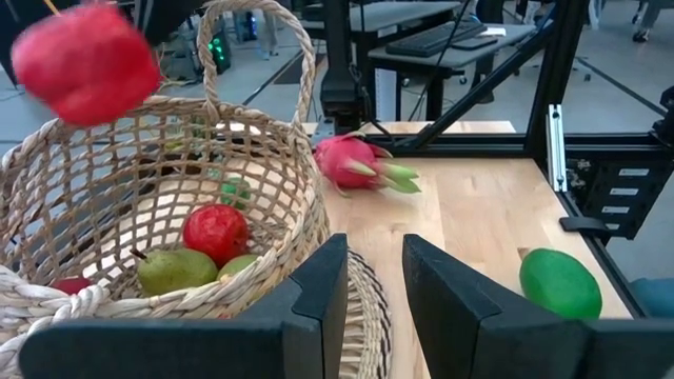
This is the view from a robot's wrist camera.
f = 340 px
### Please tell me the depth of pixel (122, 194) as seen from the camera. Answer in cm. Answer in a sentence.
The depth of pixel (122, 194) is 43.1 cm.

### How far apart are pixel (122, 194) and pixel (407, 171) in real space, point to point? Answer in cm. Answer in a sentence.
The straight-line distance between pixel (122, 194) and pixel (407, 171) is 40.6 cm.

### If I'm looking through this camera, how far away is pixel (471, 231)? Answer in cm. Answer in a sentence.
The depth of pixel (471, 231) is 49.2 cm.

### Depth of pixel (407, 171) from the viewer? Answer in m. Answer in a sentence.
Measured from the camera, pixel (407, 171) is 0.553 m away.

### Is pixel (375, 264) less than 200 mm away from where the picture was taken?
no

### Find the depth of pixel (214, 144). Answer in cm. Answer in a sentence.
The camera is separated from pixel (214, 144) by 43.0 cm.

